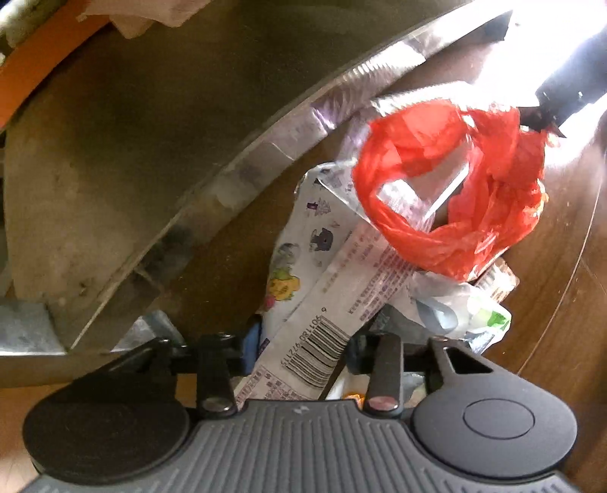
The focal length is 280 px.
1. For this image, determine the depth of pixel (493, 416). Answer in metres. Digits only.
0.047
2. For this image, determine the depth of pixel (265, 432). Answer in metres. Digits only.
0.052
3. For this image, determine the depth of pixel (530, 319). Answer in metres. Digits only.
0.191
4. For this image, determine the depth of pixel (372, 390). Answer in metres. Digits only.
0.066
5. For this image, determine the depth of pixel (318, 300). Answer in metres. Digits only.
0.116
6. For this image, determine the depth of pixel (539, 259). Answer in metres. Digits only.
0.198
